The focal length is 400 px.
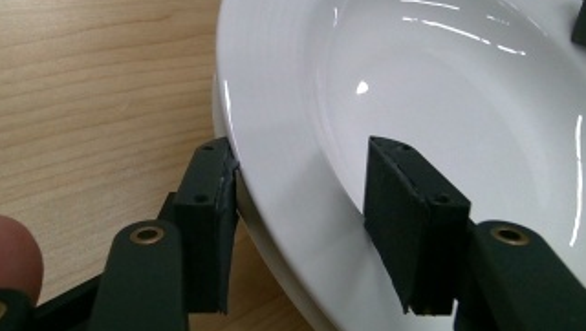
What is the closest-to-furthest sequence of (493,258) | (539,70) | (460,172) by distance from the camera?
(493,258), (460,172), (539,70)

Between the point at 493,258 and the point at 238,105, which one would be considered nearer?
the point at 493,258

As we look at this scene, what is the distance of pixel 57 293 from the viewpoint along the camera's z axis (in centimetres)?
11.2

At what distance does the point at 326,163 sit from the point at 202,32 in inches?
5.20

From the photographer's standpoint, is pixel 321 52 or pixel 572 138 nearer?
pixel 321 52

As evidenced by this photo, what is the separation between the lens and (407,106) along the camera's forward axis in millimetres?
176

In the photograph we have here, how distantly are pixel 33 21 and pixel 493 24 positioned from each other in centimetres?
20.9

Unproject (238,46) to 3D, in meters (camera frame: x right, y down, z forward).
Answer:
(-0.015, -0.032, 0.106)

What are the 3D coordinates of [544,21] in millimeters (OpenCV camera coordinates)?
(121, -70, 195)

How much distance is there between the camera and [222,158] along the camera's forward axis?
87 millimetres

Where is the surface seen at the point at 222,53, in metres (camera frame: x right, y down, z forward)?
(-0.018, -0.029, 0.101)

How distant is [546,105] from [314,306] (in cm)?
17.1

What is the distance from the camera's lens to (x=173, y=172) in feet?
0.490

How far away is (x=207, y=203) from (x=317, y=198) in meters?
0.033

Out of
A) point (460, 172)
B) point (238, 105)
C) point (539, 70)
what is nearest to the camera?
point (238, 105)

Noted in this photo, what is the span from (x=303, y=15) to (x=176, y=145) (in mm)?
70

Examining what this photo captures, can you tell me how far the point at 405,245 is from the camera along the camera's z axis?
0.078 metres

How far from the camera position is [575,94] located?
0.637 ft

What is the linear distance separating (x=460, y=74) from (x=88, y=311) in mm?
184

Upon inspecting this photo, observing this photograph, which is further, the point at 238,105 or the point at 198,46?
the point at 198,46

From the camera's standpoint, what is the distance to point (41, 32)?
0.515 ft

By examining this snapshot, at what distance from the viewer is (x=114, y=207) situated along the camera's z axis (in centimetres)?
13.3

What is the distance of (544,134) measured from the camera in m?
0.194
